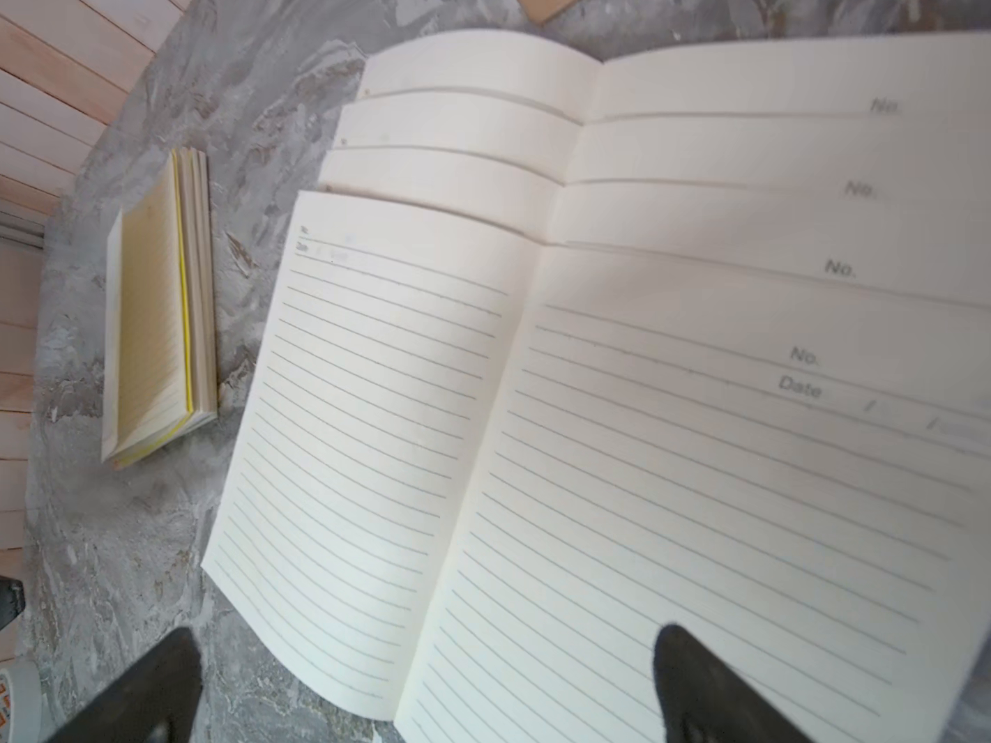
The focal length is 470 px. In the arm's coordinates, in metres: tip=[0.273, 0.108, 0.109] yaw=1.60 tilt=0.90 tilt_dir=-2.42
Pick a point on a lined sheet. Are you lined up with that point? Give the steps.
Lined sheet: at (398, 285)
Where the gripper would land if it went straight down: (599, 581)
Error right in the image ≈ -0.081 m
Error up in the image ≈ 0.118 m
Image right, in the arm's axes = (cos(yaw), sin(yaw)) = (cos(1.60), sin(1.60)) = (-0.029, 1.000)
Image up, in the arm's axes = (-sin(yaw), cos(yaw)) = (-1.000, -0.029)
Move = error right * image right + error up * image up = -0.081 * (-0.029, 1.000) + 0.118 * (-1.000, -0.029) = (-0.116, -0.084) m
Goal = tip + move = (0.273, 0.108) + (-0.116, -0.084) = (0.157, 0.024) m
Distance to move = sqrt((-0.116)^2 + (-0.084)^2) = 0.143 m
Lined up (within 0.02 m)? 0.143 >= 0.02, so no
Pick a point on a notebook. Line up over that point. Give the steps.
Notebook: at (161, 302)
Where the gripper would land if it went straight down: (599, 581)
Error right in the image ≈ -0.315 m
Error up in the image ≈ 0.158 m
Image right, in the arm's axes = (cos(yaw), sin(yaw)) = (cos(1.60), sin(1.60)) = (-0.029, 1.000)
Image up, in the arm's axes = (-sin(yaw), cos(yaw)) = (-1.000, -0.029)
Move = error right * image right + error up * image up = -0.315 * (-0.029, 1.000) + 0.158 * (-1.000, -0.029) = (-0.149, -0.320) m
Goal = tip + move = (0.273, 0.108) + (-0.149, -0.320) = (0.124, -0.212) m
Distance to move = sqrt((-0.149)^2 + (-0.320)^2) = 0.353 m
Already lined up (within 0.02 m)? 0.353 >= 0.02, so no
